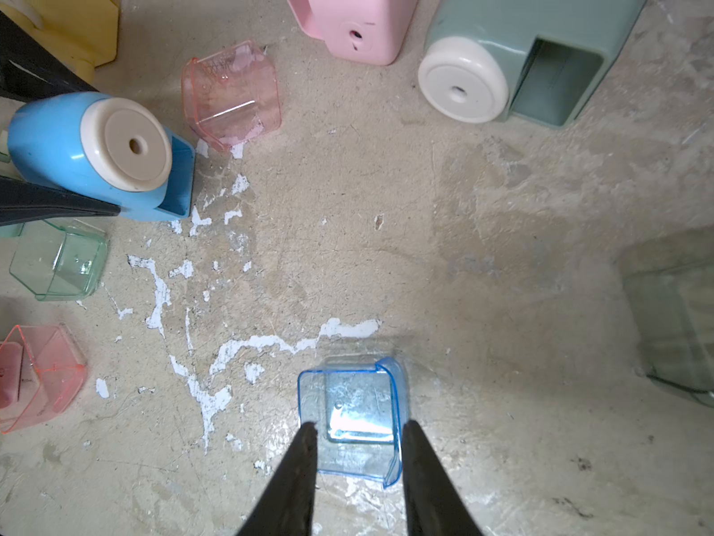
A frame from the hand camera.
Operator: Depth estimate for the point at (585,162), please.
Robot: 167mm.
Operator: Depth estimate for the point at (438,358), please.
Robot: 177mm.
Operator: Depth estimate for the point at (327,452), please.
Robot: 189mm.
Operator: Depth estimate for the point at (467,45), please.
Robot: 136mm.
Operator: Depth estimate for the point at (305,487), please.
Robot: 76mm.
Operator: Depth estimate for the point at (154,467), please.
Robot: 223mm.
